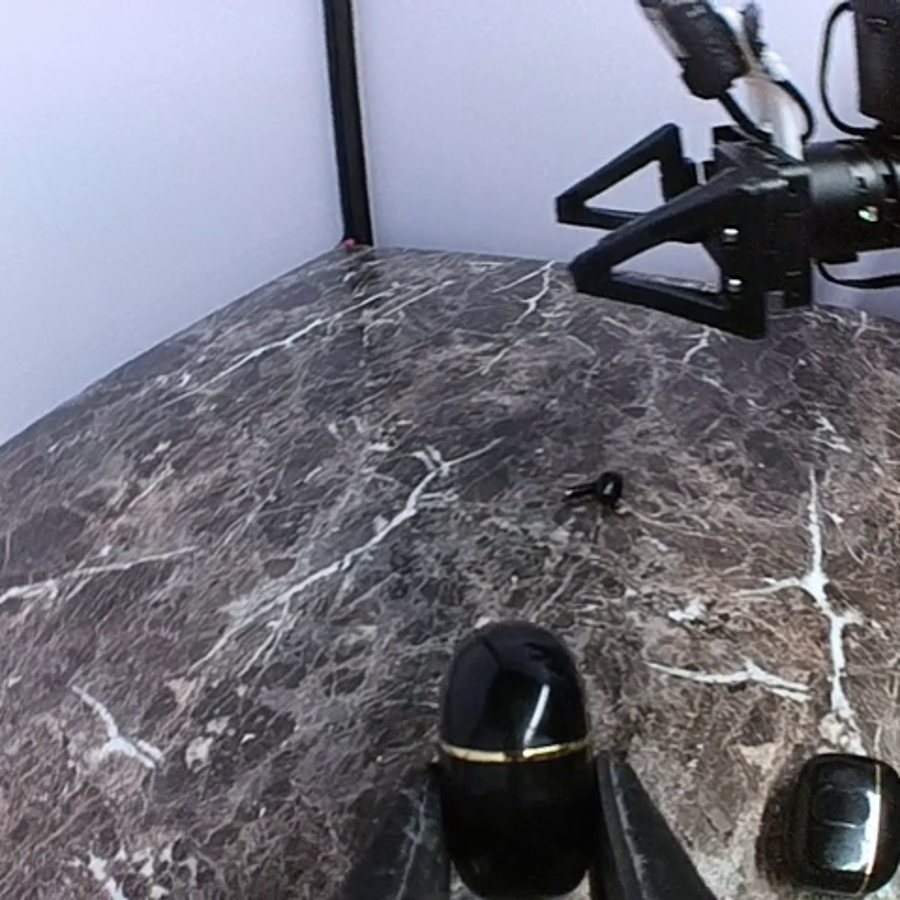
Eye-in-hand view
What do the fingertips have to move, sideways, up/down and forward/back, to reach the black earbud located at (514, 739)? Report lengths in cm. Use signs: + is right and down and forward.

(+0, -2, -1)

what's the side-to-side gap from the fingers to the marble located at (203, 591)
Report lengths in cm. Use signs: + is right.

-16

What's the forward offset of the marble located at (203, 591) from the fingertips along the tool axis? Report lengths in cm.

18

